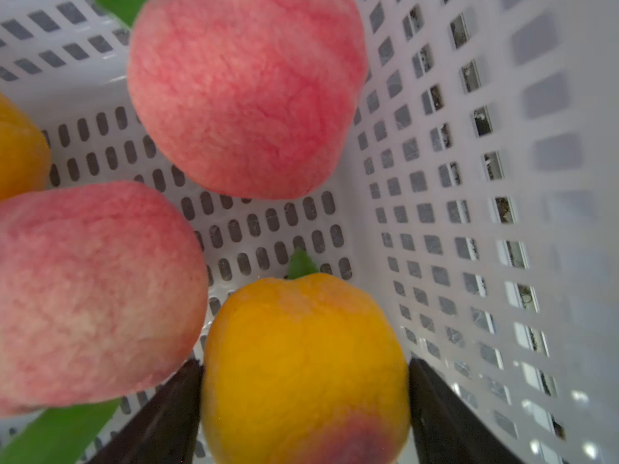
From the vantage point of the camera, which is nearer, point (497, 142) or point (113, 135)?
point (497, 142)

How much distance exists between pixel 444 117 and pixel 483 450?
0.244ft

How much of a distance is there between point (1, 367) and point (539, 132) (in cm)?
12.6

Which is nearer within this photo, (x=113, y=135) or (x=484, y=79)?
(x=484, y=79)

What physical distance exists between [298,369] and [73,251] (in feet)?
0.207

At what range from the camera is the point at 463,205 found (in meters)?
0.082

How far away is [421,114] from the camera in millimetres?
84

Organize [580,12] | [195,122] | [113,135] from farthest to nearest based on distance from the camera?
[113,135] > [195,122] > [580,12]

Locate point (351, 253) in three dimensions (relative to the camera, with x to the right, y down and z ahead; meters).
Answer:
(0.021, 0.009, 0.139)

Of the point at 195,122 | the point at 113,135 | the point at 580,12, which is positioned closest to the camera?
the point at 580,12

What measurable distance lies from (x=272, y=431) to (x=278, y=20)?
3.80 inches

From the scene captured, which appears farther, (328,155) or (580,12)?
(328,155)

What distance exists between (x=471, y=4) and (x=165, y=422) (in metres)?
0.117

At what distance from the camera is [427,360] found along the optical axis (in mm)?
123

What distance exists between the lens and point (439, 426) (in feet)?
0.254

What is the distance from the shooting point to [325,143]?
0.078 metres

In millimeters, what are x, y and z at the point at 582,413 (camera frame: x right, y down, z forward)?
(62, 38, 67)

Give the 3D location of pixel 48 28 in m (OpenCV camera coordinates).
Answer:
(-0.096, -0.070, 0.097)

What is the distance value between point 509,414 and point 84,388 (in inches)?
4.64

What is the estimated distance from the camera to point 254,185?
8.3cm

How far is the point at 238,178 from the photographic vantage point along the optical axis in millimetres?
80

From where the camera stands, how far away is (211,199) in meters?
0.134

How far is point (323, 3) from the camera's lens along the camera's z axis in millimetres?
69
